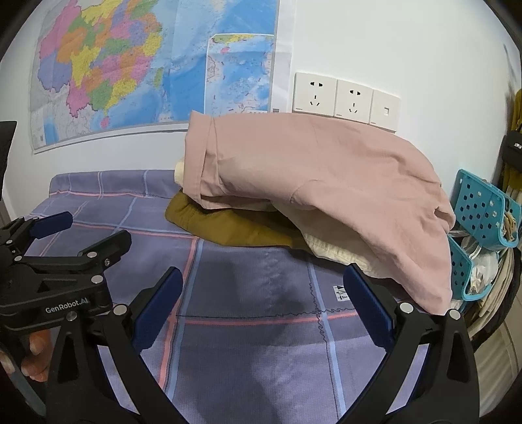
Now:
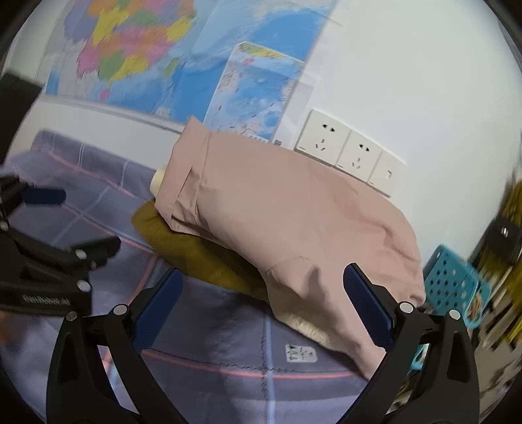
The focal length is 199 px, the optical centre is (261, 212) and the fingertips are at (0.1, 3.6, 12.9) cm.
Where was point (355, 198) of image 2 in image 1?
[359, 137]
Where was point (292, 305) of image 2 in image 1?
[326, 237]
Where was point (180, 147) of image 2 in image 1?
[191, 137]
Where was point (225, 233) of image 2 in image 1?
[249, 183]
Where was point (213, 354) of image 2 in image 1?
[267, 307]
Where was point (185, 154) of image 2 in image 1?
[197, 141]
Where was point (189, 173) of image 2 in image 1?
[206, 155]
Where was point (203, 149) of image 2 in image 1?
[212, 132]
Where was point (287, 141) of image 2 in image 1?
[284, 106]
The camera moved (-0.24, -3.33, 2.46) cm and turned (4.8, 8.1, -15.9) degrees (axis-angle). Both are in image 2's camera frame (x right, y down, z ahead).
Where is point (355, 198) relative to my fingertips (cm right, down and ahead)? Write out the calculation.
Same point in image 1: (359, 137)
Lens distortion: too large to triangulate
Depth ≈ 26.7 cm
Right of the camera ≈ 13.7 cm
Down from the camera ≈ -2.1 cm
From the fingertips = (right, down, depth) − fingertips = (13.7, -2.1, 26.7) − (0.1, 3.6, 12.9) = (13.6, -5.7, 13.8) cm
Would closing now pinch that exact spot? no
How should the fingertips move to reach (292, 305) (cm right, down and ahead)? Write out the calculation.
Same point in image 1: (326, 237)
Lens distortion: too large to triangulate
Depth ≈ 18.3 cm
Right of the camera ≈ 3.2 cm
Down from the camera ≈ 9.3 cm
From the fingertips = (right, down, depth) − fingertips = (3.2, 9.3, 18.3) − (0.1, 3.6, 12.9) = (3.1, 5.7, 5.4) cm
Would closing now pinch that exact spot? no
